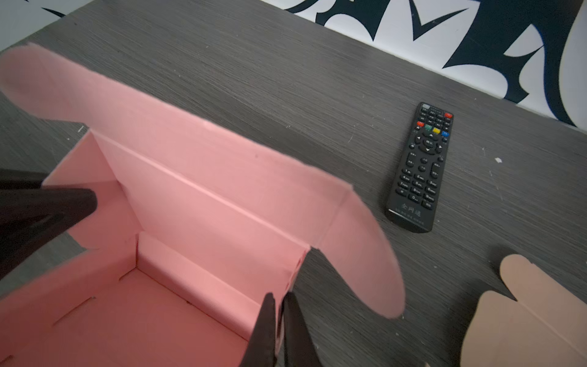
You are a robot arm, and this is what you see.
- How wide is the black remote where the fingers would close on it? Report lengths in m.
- Around 0.047 meters across.
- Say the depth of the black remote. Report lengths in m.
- I'd estimate 0.206 meters.
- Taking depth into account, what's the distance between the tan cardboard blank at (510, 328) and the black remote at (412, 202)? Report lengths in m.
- About 0.123 meters apart.
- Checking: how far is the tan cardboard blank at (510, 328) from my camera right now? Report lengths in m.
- It's about 0.178 meters away.
